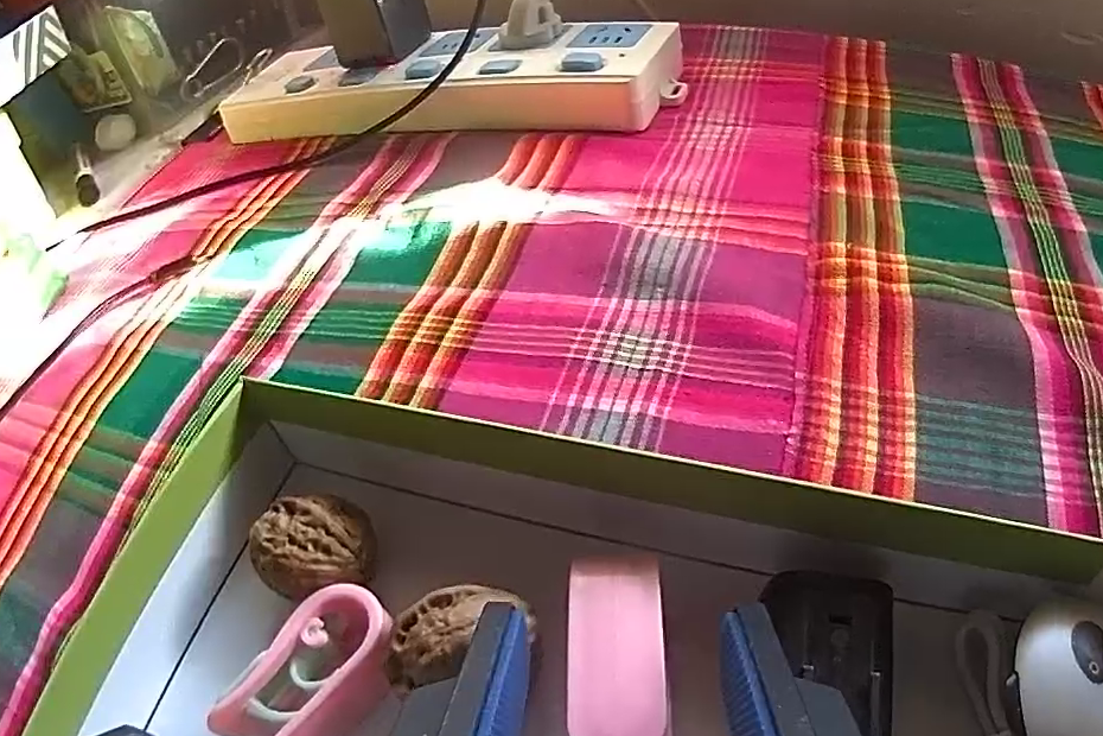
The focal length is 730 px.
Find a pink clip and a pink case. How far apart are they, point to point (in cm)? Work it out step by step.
Pink clip: pixel (295, 691), depth ≈ 14.0 cm
Pink case: pixel (616, 691), depth ≈ 12.2 cm
Offset in the image plane ≈ 7.0 cm
Depth offset = 14.0 - 12.2 = 1.8 cm
Total distance = √(offset in the image plane² + depth offset²) = √(7.0² + 1.8²) = 7.2 cm
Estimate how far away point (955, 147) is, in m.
0.266
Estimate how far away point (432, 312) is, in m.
0.227
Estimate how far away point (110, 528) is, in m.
0.192
